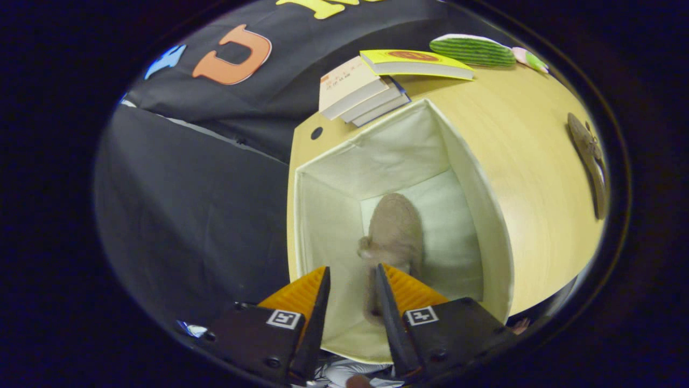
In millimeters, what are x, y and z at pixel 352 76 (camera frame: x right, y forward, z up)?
(4, 346, 368)

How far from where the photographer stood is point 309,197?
0.24 m

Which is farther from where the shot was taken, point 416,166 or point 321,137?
point 321,137

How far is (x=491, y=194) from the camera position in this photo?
9.6 cm

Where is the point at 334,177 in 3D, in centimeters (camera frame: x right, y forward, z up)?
(-2.4, 25.6, 3.9)

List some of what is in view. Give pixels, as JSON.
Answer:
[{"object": "tan suede shoe", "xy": [395, 232]}, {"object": "yellow book", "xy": [414, 63]}, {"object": "light wooden table", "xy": [538, 172]}, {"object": "open cream fabric storage box", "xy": [473, 178]}]

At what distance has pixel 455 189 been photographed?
25.1cm

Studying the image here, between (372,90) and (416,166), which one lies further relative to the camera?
(372,90)

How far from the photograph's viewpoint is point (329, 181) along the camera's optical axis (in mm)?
264

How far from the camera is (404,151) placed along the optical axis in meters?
0.21

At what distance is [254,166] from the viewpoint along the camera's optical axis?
75.5 centimetres

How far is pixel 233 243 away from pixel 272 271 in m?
0.24

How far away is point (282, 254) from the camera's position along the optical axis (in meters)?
0.80

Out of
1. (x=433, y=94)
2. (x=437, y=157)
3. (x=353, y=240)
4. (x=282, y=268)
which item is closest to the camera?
(x=437, y=157)

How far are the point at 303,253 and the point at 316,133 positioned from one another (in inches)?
19.71

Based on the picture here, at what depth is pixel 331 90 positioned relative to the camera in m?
0.38

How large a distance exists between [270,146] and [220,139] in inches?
11.14

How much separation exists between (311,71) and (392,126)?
0.58 metres
